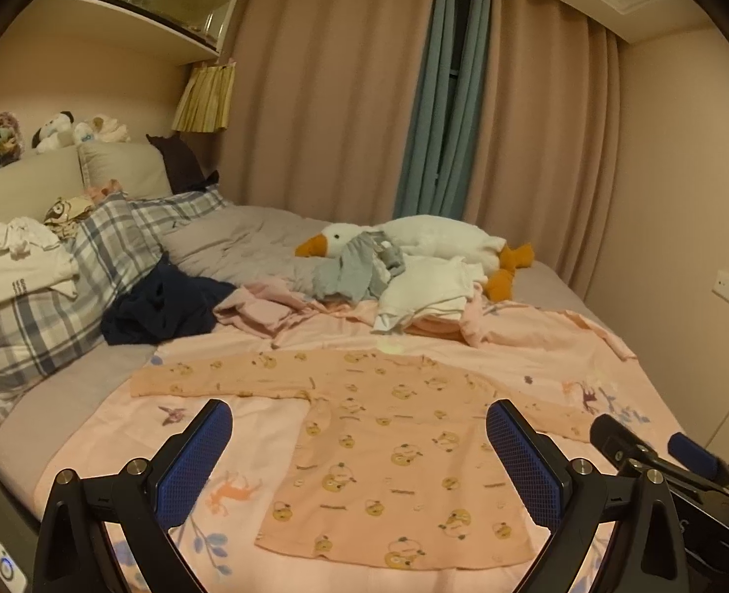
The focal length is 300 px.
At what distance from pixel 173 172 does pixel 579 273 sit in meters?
2.217

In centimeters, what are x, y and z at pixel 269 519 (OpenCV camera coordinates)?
(-11.5, 26.7, 28.1)

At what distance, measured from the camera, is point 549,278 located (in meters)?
1.265

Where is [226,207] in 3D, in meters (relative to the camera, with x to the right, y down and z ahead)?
(-0.604, -0.396, 1.204)

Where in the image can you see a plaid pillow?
[57, 292]

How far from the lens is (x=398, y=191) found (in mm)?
1477

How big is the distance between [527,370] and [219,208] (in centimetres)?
129.5

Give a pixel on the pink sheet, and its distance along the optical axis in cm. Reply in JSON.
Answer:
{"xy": [536, 366], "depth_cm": 69.5}

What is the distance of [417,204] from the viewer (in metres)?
1.464

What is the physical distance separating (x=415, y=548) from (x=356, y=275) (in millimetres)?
688

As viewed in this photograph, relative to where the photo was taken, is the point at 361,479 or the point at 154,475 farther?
the point at 361,479

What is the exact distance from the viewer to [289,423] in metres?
0.444

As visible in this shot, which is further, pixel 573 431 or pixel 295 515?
pixel 573 431

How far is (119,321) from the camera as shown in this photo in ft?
1.647

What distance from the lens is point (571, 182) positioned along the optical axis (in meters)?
1.303

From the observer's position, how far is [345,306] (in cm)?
80.2

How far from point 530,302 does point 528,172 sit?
2.614ft

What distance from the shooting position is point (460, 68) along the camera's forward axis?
1.189 metres

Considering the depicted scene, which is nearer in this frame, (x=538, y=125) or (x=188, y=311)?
(x=188, y=311)
